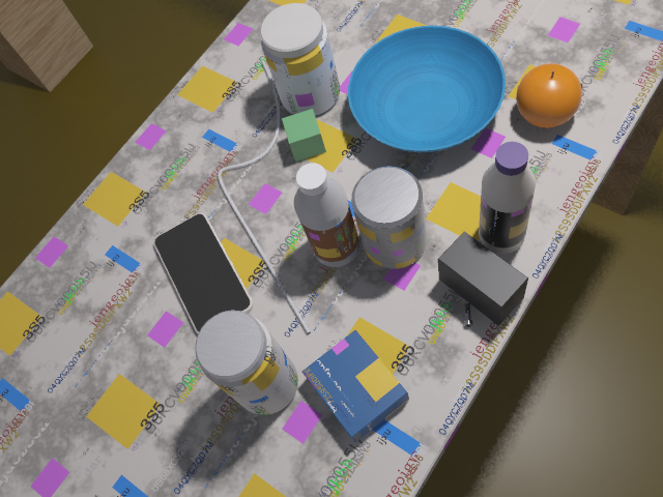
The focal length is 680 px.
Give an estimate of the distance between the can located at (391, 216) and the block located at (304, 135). A string stretched from the can located at (391, 216) to the block located at (304, 135) would measure 20.6 cm.
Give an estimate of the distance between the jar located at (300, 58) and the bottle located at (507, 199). A string stretched from the jar located at (300, 58) to the bottle located at (507, 199) would measure 30.2 cm.
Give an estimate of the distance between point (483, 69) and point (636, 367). A string stretched from point (483, 69) to point (636, 367) would measure 75.2 cm.
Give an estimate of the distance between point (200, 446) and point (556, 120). A string stretched from point (200, 446) to point (556, 120) would measure 54.6 cm.
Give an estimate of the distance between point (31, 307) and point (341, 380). A string stretched from point (31, 307) to point (341, 380) would measure 41.0 cm.
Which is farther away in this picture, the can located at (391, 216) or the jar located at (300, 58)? Out of the can located at (391, 216) and the jar located at (300, 58), the one further from the camera is the jar.
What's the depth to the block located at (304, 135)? The range from the camera to the block located at (304, 135) is 83.8 cm.
